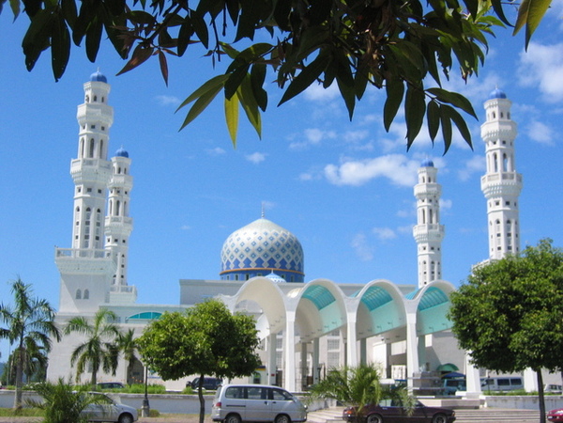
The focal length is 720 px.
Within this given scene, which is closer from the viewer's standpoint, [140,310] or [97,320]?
[97,320]

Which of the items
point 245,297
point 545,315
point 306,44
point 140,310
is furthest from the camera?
point 140,310

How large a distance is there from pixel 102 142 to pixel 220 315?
996 inches

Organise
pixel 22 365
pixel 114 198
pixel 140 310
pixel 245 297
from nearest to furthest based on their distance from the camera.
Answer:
pixel 22 365 < pixel 245 297 < pixel 140 310 < pixel 114 198

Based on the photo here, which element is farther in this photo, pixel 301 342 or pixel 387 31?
pixel 301 342

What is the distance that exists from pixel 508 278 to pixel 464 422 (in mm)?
5519

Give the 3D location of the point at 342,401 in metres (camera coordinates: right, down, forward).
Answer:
(1.34, 4.14, 15.75)

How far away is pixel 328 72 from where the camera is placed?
78.0 inches

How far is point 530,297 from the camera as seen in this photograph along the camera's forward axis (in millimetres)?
20312

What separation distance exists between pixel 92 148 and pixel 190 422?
25554mm

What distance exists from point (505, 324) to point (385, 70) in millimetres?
19489

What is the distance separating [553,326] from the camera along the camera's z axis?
19.7m

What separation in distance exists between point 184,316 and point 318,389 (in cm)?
939

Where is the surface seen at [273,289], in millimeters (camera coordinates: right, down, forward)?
(-407, 3949, 36906)

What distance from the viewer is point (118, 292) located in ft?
184

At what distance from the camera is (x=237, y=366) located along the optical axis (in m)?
22.5

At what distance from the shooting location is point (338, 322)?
123 ft

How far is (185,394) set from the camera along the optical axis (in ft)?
95.1

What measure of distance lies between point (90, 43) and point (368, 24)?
80cm

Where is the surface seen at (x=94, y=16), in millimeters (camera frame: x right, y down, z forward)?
(-550, -572, 2125)

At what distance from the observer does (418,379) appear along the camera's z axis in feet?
94.1

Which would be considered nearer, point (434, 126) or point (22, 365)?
point (434, 126)

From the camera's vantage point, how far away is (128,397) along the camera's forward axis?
27.5 metres
